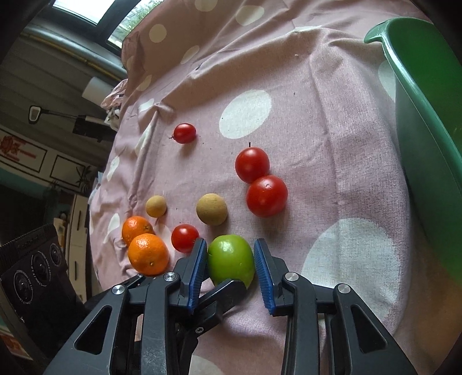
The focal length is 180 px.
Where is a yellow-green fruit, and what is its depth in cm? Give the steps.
Position in the image: (210, 208)
Endpoints: (211, 193), (211, 225)
Span in the image = 225 - 193 = 32 px
Real span ~ 2.7 cm
Depth = focal length * real span / span in the image = 180 * 2.7 / 32 = 15.2 cm
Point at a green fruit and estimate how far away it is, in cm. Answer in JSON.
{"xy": [230, 255], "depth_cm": 10.8}
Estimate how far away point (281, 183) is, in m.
0.117
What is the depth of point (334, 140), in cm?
10.0
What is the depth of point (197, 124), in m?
0.227
